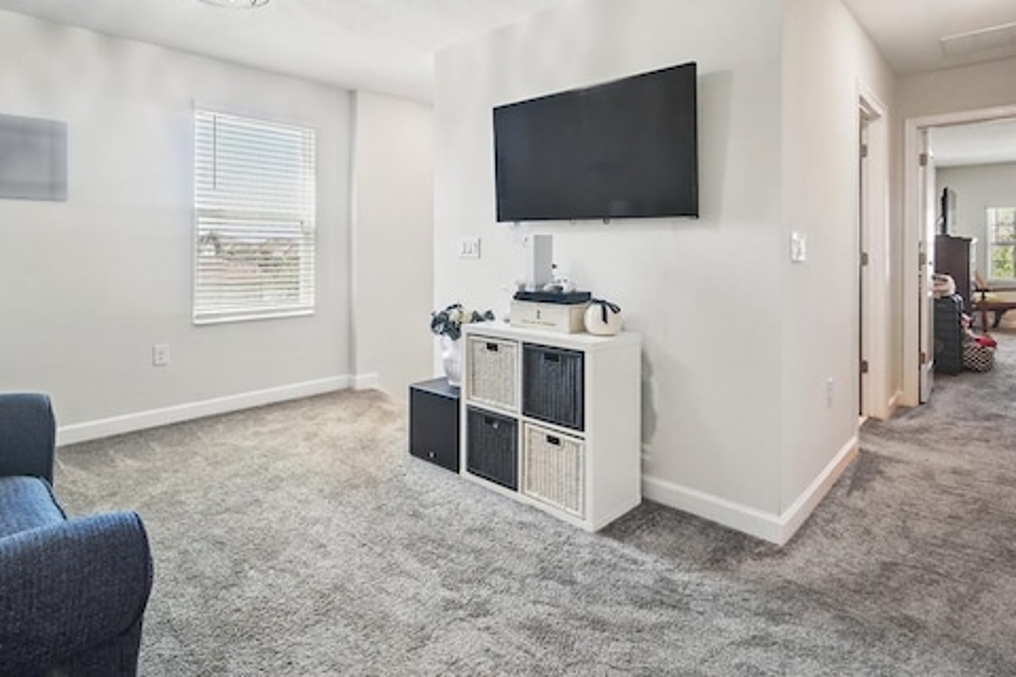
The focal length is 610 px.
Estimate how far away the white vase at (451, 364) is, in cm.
323.6
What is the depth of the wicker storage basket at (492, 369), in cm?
282.1
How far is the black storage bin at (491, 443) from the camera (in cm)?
281.2
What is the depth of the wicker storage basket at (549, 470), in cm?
255.1
